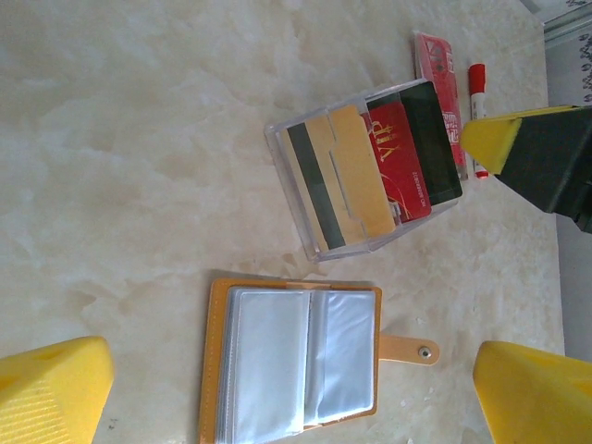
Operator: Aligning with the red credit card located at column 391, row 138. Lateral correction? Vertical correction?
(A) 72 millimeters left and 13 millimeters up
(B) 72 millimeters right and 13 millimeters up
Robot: (B) 72 millimeters right and 13 millimeters up
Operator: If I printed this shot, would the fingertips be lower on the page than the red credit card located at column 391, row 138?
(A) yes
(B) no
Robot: (A) yes
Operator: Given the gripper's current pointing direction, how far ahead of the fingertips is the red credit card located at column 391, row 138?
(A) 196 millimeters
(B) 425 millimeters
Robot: (A) 196 millimeters
